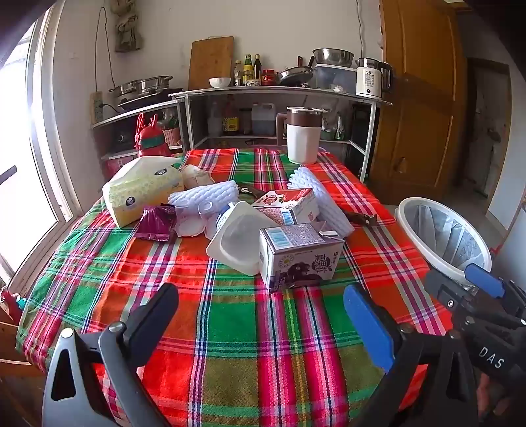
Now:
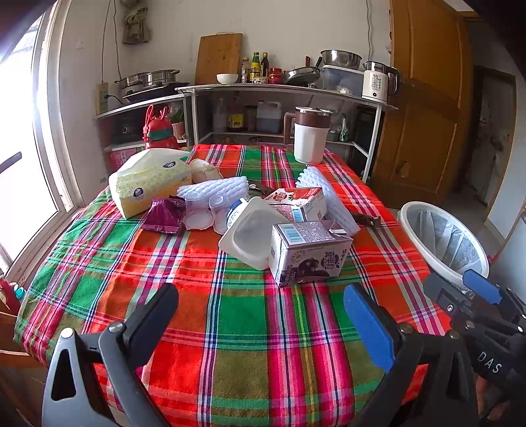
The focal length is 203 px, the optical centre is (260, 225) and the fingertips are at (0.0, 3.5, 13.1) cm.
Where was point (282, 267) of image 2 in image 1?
[271, 273]
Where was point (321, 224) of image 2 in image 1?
[311, 227]
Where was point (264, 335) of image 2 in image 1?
[253, 342]
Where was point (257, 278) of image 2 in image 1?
[247, 284]
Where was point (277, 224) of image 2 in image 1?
[264, 229]
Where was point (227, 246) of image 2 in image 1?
[215, 253]
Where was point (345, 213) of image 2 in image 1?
[338, 213]
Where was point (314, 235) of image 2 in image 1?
[303, 238]
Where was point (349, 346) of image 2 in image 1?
[343, 352]
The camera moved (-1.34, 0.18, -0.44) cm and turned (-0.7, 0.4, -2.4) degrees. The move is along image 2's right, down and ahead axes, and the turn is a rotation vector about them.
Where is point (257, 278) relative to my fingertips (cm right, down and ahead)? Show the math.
In image 1: (247, 284)
Lens distortion: small
Without the rotation = (247, 284) rotated by (0.7, -0.4, 2.4) degrees = (243, 281)
Disparity in x = 243 − 257 = -14 px
Pixels from centre = 243 − 260 = -17 px
Depth = (focal length × move right − pixels from centre × move ahead) / disparity = (203 × (-1.34) − (-17) × (-0.44)) / (-14) = (-272.02 − 7.48) / (-14) = -279.5 / (-14) = 20.0 cm
Right of the camera = (x − centre x) × depth / focal length = (257 − 260) × 20.0 / 203 = -0.3 cm
Down from the camera = (y − centre y) × depth / focal length = (278 − 225) × 20.0 / 203 = 5.2 cm
Offset = (right, down, depth) − fingertips = (-0.3, 5.2, 20.0) − (0.0, 3.5, 13.1) = (-0.3, 1.7, 6.9) cm
If I closed now, would that point be between the fingertips? no
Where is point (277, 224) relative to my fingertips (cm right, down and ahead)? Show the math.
In image 1: (264, 229)
Lens distortion: small
Without the rotation = (264, 229) rotated by (0.7, -0.4, 2.4) degrees = (262, 227)
Disparity in x = 262 − 277 = -15 px
Pixels from centre = 262 − 260 = 2 px
Depth = (focal length × move right − pixels from centre × move ahead) / disparity = (203 × (-1.34) − 2 × (-0.44)) / (-15) = (-272.02 − (-0.88)) / (-15) = -271.14 / (-15) = 18.1 cm
Right of the camera = (x − centre x) × depth / focal length = (277 − 260) × 18.1 / 203 = 1.5 cm
Down from the camera = (y − centre y) × depth / focal length = (224 − 225) × 18.1 / 203 = -0.1 cm
Offset = (right, down, depth) − fingertips = (1.5, -0.1, 18.1) − (0.0, 3.5, 13.1) = (1.5, -3.6, 5.0) cm
If I closed now, would that point be between the fingertips? no
